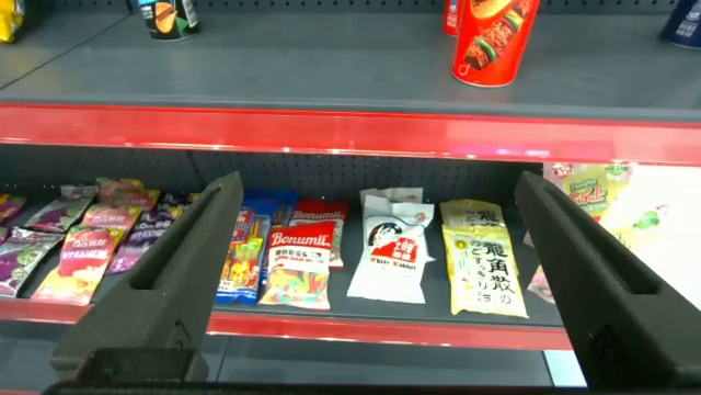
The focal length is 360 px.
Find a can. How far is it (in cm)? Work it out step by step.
Pixel: (497, 21)
Opposite edges: (459, 36), (525, 45)
Apparent span = sqrt((525 - 459)**2 + (45 - 36)**2) = 67 px
Real span ~ 6.1 cm
Distance = focal length * real span / apparent span = 360 * 6.1 / 67 = 32.8 cm
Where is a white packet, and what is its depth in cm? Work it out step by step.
Pixel: (388, 274)
Opposite edges: (385, 299), (396, 203)
Apparent span = sqrt((396 - 385)**2 + (299 - 203)**2) = 97 px
Real span ~ 18.7 cm
Distance = focal length * real span / apparent span = 360 * 18.7 / 97 = 69.4 cm
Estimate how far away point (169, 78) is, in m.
0.375
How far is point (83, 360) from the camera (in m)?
0.061
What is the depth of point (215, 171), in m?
0.806
